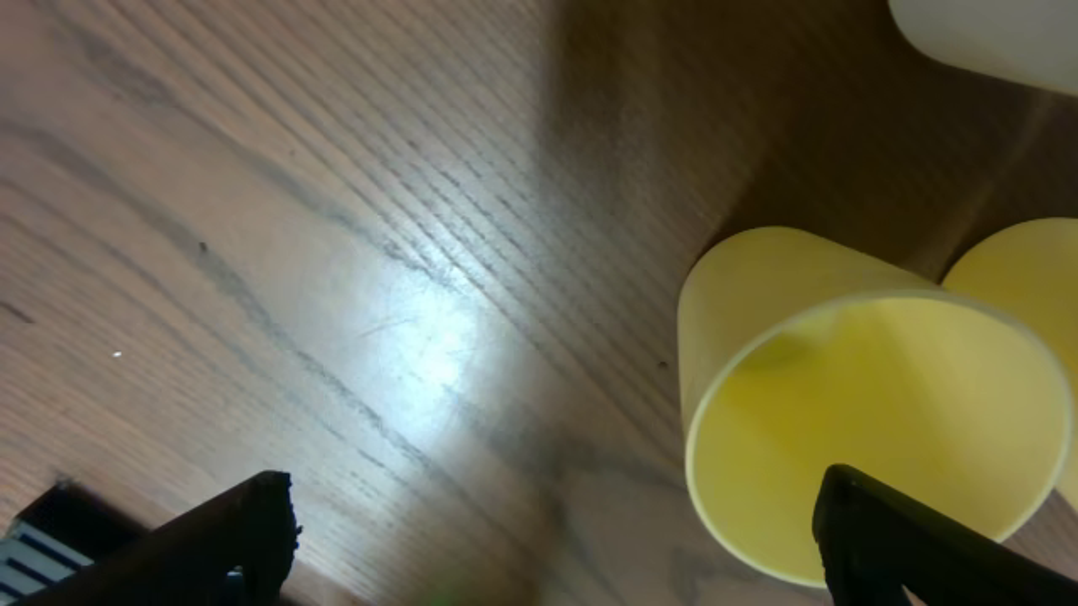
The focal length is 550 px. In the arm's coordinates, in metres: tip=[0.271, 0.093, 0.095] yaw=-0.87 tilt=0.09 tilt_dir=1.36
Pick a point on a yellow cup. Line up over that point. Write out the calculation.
Yellow cup: at (851, 367)
Spot straight below the gripper: (558, 286)
Offset right in the image ≈ 0.094 m
Offset up in the image ≈ -0.015 m
Image right, in the arm's axes = (cos(yaw), sin(yaw)) = (cos(-0.87), sin(-0.87)) = (0.645, -0.764)
Image up, in the arm's axes = (-sin(yaw), cos(yaw)) = (0.764, 0.645)
Move = offset right · image right + offset up · image up = 0.094 · (0.645, -0.764) + (-0.015) · (0.764, 0.645) = (0.049, -0.081) m
Target = tip + move = (0.271, 0.093) + (0.049, -0.081) = (0.320, 0.012) m
Distance to move = √(0.049² + (-0.081)²) = 0.095 m
Lined up before the move (within 0.02 m)? 0.095 ≥ 0.02, so no
